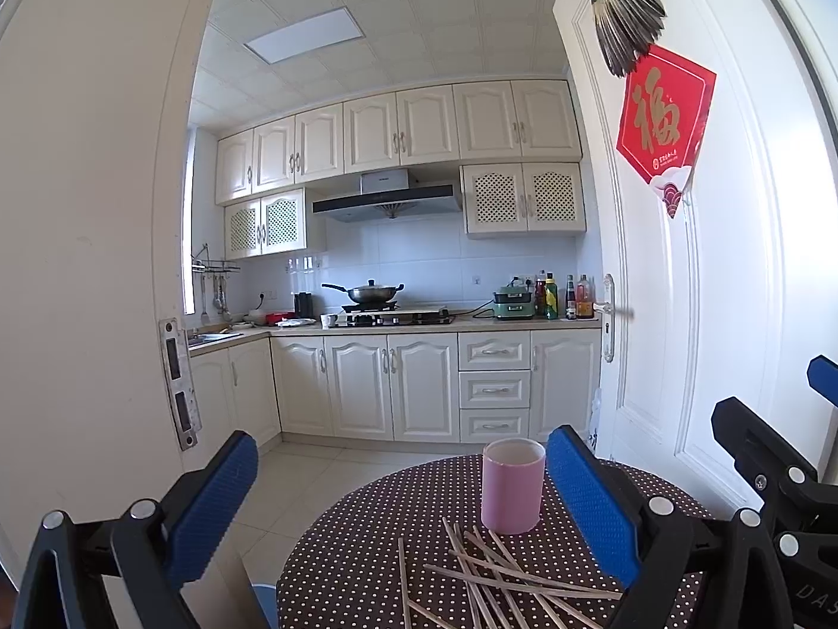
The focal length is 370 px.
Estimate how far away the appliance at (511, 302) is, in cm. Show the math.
Actual span ≈ 23.4 cm
Edges: (493, 303), (533, 302)
Apparent span = √((533 − 493)² + (303 − 302)²) = 40 px
Depth = focal length × actual span / apparent span = 370 × 23.4 / 40 = 216.4 cm
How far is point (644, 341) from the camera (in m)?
0.744
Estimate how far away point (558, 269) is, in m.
2.271
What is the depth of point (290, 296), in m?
2.765
